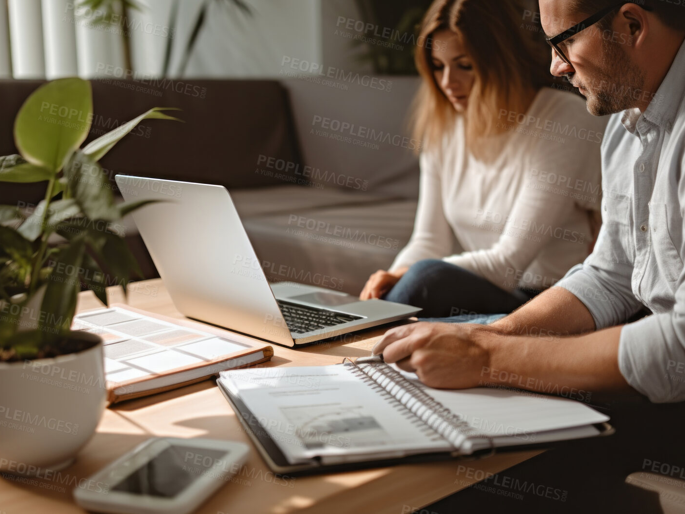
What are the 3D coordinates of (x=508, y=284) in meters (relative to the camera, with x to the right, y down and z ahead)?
(0.40, 0.07, 1.71)

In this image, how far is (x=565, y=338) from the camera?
0.85 meters

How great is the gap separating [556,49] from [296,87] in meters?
2.38

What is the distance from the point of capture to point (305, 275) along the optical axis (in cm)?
237

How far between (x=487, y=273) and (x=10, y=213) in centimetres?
125

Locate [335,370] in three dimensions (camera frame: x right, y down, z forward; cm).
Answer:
(-1, 14, 86)

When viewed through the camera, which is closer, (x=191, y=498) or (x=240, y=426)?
(x=191, y=498)

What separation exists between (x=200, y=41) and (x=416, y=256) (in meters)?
3.06

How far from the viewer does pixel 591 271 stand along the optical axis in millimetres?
1202

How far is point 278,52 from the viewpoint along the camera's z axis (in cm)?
394

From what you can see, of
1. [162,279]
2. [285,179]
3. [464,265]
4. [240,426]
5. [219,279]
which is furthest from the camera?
[285,179]

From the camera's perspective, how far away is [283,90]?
3.35 m

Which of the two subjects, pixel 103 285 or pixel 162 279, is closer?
pixel 103 285

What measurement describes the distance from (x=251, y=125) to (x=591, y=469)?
8.29 feet

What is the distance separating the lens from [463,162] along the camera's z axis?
6.15 feet

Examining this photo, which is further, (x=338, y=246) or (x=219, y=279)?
(x=338, y=246)

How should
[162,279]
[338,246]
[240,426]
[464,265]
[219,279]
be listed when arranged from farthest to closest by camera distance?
[338,246] > [464,265] > [162,279] > [219,279] > [240,426]

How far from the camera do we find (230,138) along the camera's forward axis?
3.11m

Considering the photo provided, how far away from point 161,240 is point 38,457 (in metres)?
0.48

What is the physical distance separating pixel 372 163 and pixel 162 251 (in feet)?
6.45

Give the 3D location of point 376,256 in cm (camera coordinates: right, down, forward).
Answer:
(10, 0, 214)

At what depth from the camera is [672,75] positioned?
0.97 metres

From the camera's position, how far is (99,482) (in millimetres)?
589
